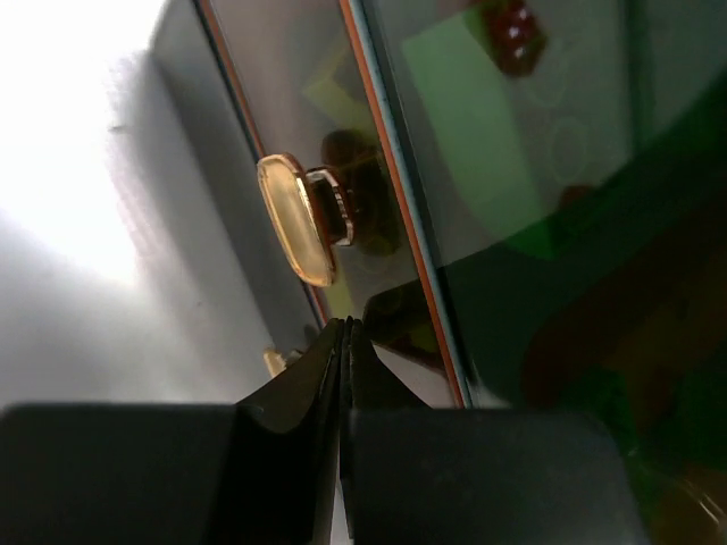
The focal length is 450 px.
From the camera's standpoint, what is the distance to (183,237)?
0.217 metres

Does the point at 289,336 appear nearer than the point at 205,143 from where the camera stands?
No

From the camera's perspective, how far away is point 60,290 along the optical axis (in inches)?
7.53

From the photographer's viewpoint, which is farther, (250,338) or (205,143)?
(250,338)

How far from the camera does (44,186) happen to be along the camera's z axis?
0.184 meters

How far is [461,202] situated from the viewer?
8.3 centimetres

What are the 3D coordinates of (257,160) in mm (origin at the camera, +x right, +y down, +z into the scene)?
(-37, -41, 154)

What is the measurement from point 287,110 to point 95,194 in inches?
4.85

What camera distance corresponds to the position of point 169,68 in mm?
192

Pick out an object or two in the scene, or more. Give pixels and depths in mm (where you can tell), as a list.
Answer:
- cream knob [298, 218]: 114 mm
- red lego [511, 28]: 60 mm
- see-through drawer [477, 148]

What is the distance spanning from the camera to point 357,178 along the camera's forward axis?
0.107 m

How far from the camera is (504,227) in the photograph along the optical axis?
0.253ft

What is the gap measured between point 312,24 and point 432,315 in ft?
0.227

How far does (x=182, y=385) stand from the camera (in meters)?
0.224

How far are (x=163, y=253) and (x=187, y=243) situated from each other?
0.013 metres

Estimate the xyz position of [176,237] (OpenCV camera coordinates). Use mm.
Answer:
(-91, -20, 215)

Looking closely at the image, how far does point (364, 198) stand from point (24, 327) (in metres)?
0.168

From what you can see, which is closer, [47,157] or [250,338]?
[47,157]
